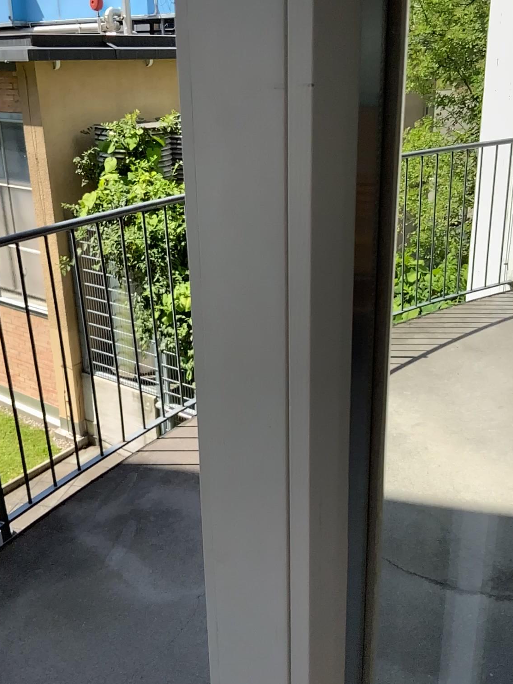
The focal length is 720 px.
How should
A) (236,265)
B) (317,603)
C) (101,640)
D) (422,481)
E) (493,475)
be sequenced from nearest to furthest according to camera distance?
(236,265) < (317,603) < (493,475) < (422,481) < (101,640)

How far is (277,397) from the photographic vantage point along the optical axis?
37cm

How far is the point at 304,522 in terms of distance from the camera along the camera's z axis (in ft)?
1.28

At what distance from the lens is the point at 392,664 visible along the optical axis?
1678mm

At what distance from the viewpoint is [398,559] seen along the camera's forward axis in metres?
1.57

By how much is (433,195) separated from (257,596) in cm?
96

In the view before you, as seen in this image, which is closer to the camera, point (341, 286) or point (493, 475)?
point (341, 286)

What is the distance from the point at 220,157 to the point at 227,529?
0.22 meters

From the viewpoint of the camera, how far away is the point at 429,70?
1.19 meters

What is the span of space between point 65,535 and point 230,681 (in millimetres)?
2186

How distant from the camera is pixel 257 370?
0.38 meters

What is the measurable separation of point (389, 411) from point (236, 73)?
47.1 inches

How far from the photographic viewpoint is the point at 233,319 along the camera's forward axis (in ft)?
1.23

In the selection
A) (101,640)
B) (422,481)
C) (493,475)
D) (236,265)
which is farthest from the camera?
(101,640)

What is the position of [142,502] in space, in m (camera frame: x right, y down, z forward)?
(-0.42, 0.59, 2.70)

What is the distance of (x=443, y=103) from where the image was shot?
1206mm

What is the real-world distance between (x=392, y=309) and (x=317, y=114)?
1.05m

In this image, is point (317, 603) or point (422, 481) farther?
point (422, 481)

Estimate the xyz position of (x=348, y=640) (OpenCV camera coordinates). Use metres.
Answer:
(0.05, 0.18, 0.44)

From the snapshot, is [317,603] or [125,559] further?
[125,559]

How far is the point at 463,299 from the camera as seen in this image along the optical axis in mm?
1256

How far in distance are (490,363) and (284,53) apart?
39.5 inches

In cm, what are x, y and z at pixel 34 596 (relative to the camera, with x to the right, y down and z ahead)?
(-68, 78, 224)
